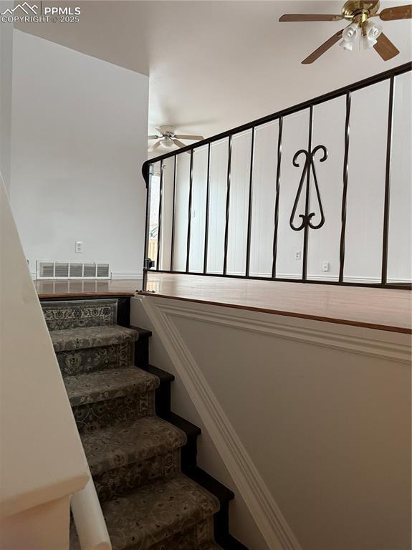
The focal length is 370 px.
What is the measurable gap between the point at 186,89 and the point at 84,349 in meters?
4.09

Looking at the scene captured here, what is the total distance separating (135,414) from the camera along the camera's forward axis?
5.87 ft

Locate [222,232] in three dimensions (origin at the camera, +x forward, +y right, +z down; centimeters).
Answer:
(650, 29, -75)

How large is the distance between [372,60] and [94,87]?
3094mm

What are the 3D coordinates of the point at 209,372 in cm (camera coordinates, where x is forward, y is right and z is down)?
(169, 2, 44)

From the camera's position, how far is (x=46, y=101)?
154 inches

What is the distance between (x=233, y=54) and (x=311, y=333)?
372 centimetres

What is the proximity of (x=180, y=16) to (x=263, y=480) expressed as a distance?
3.75m

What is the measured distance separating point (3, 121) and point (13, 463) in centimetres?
354

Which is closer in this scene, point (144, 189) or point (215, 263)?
point (144, 189)

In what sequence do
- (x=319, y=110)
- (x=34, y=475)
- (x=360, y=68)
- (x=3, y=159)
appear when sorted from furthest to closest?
(x=319, y=110)
(x=360, y=68)
(x=3, y=159)
(x=34, y=475)

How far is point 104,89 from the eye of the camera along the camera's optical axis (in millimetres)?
4301

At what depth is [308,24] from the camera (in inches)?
135

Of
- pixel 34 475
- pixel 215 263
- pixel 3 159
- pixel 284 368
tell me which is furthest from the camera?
pixel 215 263

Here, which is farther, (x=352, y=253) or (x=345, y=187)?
(x=352, y=253)

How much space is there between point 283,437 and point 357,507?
1.02ft

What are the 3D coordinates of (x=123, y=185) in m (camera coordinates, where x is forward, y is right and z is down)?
(4.49, -1.00, -1.09)

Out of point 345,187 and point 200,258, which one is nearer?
point 345,187

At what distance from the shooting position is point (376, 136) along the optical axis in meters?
4.41

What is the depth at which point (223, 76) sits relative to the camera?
445 centimetres

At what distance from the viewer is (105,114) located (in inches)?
170

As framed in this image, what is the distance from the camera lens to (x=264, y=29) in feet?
11.7

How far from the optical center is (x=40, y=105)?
3.86 m
